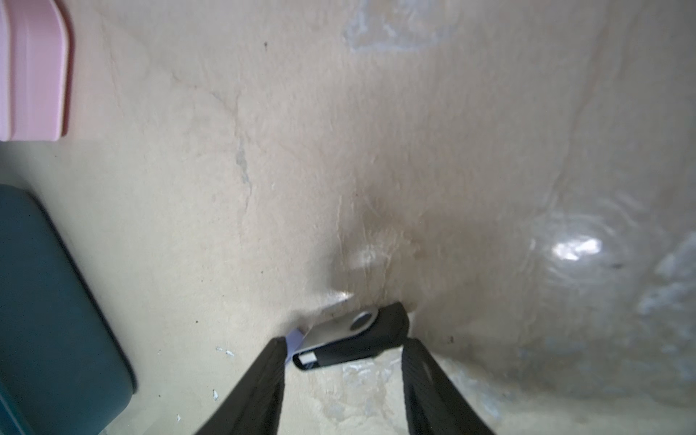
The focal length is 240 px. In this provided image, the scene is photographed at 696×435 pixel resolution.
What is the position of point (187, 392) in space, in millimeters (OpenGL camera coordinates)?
(-128, -135, -199)

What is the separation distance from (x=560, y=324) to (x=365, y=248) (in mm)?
68

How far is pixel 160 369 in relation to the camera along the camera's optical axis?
20.9 cm

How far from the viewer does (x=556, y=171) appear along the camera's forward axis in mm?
69

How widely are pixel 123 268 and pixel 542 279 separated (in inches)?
10.29

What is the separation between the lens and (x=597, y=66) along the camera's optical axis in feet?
0.20

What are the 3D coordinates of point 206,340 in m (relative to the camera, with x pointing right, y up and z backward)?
(-0.095, -0.080, -0.168)

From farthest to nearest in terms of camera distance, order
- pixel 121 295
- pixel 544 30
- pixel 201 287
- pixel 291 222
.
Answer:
pixel 121 295
pixel 201 287
pixel 291 222
pixel 544 30

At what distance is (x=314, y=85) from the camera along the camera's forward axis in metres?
0.09

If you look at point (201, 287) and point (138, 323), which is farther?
point (138, 323)

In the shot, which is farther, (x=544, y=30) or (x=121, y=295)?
(x=121, y=295)

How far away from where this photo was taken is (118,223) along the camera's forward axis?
0.18m

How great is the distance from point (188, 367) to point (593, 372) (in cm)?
23.7

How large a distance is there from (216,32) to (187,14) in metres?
0.02

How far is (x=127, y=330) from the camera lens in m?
0.21

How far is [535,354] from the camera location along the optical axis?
0.08 m

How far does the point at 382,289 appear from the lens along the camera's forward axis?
10.2 cm
